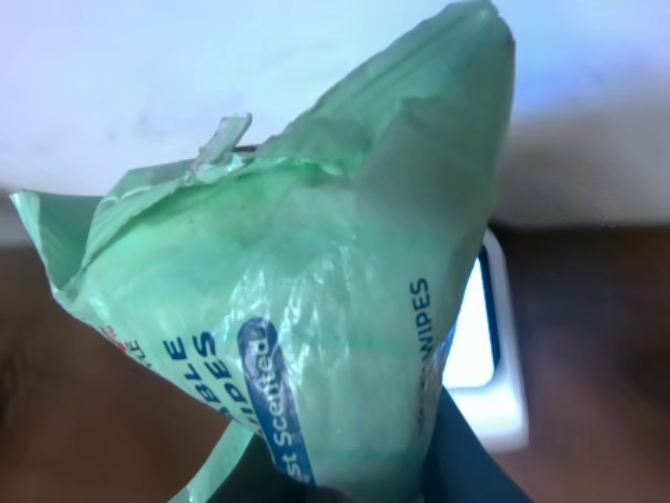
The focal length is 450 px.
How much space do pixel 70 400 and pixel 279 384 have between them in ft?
1.361

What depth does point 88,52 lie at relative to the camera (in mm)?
247

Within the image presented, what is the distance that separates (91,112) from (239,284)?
0.928 feet

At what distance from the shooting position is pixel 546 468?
268 mm

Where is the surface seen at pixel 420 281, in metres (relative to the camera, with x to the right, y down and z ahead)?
(0.012, 0.004, 0.065)

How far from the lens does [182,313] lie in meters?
0.068

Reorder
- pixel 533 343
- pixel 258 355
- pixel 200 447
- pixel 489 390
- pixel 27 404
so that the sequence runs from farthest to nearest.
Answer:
pixel 27 404, pixel 200 447, pixel 533 343, pixel 489 390, pixel 258 355

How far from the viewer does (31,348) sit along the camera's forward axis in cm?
43.7

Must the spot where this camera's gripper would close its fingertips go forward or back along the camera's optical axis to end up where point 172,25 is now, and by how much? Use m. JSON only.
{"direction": "forward", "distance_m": 0.127}

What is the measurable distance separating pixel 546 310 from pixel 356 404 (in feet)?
0.946

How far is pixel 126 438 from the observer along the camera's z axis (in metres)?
0.362

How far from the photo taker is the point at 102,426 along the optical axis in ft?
1.224

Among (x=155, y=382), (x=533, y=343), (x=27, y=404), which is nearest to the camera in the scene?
(x=533, y=343)

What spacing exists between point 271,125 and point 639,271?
26.6cm

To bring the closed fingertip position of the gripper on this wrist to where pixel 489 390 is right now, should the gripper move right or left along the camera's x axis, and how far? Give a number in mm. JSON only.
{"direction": "right", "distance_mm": 79}

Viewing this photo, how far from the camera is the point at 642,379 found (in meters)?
0.275

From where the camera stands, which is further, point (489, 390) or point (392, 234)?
point (489, 390)

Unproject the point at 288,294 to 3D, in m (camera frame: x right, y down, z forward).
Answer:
(-0.006, 0.006, 0.063)

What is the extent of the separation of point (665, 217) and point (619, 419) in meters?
0.143

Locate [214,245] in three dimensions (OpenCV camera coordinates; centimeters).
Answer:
(-1.8, -0.1, 6.6)

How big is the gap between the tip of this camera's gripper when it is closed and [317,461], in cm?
3.2

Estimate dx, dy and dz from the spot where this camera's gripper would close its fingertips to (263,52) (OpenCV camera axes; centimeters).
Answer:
(-3.8, -13.4, 13.3)

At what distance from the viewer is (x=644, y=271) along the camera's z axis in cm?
30.3

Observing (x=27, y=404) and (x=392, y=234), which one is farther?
(x=27, y=404)

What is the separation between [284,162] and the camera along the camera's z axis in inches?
2.61

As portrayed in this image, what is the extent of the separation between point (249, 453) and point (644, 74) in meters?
0.238
